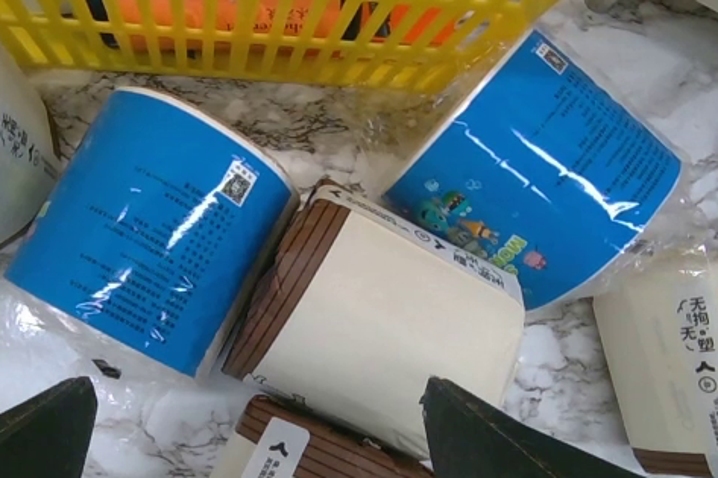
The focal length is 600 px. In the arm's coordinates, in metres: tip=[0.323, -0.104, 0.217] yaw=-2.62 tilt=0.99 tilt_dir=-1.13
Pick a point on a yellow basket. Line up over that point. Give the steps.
Yellow basket: pixel (184, 8)
Going straight down, the gripper lands at: (228, 391)
Gap right in the image: about -0.024 m
Gap up in the image: about 0.174 m
Image right, in the arm's axes = (cos(yaw), sin(yaw)) = (cos(-2.62), sin(-2.62)) = (-0.867, -0.498)
Image up, in the arm's axes = (-sin(yaw), cos(yaw)) = (0.498, -0.867)
Move = gap right * image right + gap up * image up = -0.024 * (-0.867, -0.498) + 0.174 * (0.498, -0.867) = (0.107, -0.139) m
Goal = tip + move = (0.323, -0.104) + (0.107, -0.139) = (0.430, -0.243) m
Length of the move = sqrt(0.107^2 + (-0.139)^2) = 0.175 m
Lined up before moving (within 0.02 m)? 0.175 >= 0.02, so no
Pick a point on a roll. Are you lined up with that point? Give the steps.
Roll: pixel (366, 308)
Going straight down, the gripper lands at: (228, 391)
Gap right in the image: about 0.052 m
Gap up in the image: about 0.034 m
Image right, in the arm's axes = (cos(yaw), sin(yaw)) = (cos(-2.62), sin(-2.62)) = (-0.867, -0.498)
Image up, in the arm's axes = (-sin(yaw), cos(yaw)) = (0.498, -0.867)
Move = gap right * image right + gap up * image up = 0.052 * (-0.867, -0.498) + 0.034 * (0.498, -0.867) = (-0.028, -0.055) m
Goal = tip + move = (0.323, -0.104) + (-0.028, -0.055) = (0.295, -0.159) m
Length of the move = sqrt((-0.028)^2 + (-0.055)^2) = 0.062 m
Lined up (within 0.02 m)? 0.062 >= 0.02, so no
